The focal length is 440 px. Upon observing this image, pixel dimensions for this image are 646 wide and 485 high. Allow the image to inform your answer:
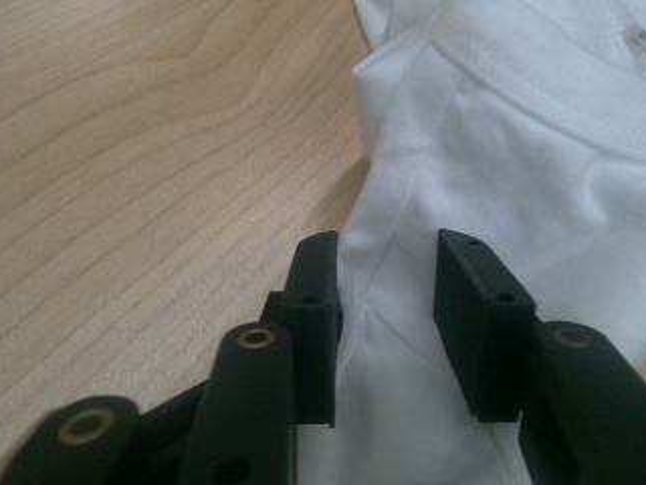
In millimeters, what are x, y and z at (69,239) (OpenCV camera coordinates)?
(-64, -1, 114)

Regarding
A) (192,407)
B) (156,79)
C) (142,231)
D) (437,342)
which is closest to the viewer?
(192,407)

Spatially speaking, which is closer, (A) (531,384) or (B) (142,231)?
(A) (531,384)

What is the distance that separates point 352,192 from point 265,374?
0.084 metres

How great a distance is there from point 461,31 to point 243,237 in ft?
0.313

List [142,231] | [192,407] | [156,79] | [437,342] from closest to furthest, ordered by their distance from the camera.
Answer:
[192,407] < [437,342] < [142,231] < [156,79]

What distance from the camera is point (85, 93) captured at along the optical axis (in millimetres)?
132

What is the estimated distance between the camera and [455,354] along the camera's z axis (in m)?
0.086

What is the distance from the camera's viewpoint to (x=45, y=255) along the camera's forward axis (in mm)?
111

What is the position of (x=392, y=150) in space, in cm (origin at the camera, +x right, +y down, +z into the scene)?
(1.9, -2.5, 11.7)

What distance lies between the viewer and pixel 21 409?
0.097 m

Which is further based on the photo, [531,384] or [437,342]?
[437,342]

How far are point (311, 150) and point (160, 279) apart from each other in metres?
0.060

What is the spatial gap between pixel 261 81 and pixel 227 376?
0.370 ft

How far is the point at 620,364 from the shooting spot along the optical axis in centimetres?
6.1

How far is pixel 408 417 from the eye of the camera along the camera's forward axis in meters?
0.091

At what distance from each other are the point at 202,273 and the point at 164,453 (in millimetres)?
58

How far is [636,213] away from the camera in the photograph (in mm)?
126

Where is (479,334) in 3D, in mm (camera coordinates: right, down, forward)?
(27, 16, 75)

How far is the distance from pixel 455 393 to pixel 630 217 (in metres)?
0.081

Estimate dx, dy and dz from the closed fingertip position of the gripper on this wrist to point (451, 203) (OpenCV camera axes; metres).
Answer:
(0.019, -0.018, 0.003)

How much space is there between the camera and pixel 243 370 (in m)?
0.063

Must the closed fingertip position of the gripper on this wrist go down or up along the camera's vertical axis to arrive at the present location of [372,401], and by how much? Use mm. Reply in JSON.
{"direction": "down", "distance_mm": 26}

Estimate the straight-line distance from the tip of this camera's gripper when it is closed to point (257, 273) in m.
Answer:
0.033

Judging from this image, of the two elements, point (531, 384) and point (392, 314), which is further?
point (392, 314)

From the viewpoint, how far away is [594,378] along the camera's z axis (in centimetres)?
5.9

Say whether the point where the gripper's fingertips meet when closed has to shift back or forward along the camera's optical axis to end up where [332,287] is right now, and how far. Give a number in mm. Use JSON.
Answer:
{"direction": "back", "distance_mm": 33}
